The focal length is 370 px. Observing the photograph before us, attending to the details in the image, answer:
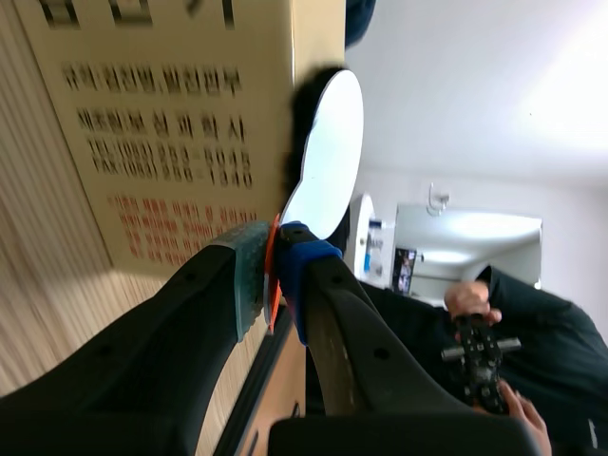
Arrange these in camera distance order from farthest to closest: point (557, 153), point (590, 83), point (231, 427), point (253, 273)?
point (557, 153)
point (590, 83)
point (231, 427)
point (253, 273)

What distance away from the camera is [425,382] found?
0.201ft

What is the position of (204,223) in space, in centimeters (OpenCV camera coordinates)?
(-4.4, -0.1, 15.6)

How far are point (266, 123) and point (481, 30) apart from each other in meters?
1.366

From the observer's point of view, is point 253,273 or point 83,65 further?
point 83,65

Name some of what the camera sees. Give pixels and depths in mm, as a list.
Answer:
- fur (303, 105): 129 mm

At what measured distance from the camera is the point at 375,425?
0.044 meters

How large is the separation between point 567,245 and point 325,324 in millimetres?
2638

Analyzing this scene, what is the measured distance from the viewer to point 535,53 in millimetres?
1264

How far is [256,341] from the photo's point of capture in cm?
44.8

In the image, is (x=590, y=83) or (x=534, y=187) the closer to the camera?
(x=590, y=83)

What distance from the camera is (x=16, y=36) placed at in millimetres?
135

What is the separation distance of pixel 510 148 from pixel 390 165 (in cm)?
71.0

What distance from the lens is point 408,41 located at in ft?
4.299

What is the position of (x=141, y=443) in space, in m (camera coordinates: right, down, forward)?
(-0.019, 0.025, 0.042)

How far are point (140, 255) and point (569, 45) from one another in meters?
1.514

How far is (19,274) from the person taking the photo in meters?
0.154

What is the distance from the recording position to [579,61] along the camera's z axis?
4.146 ft
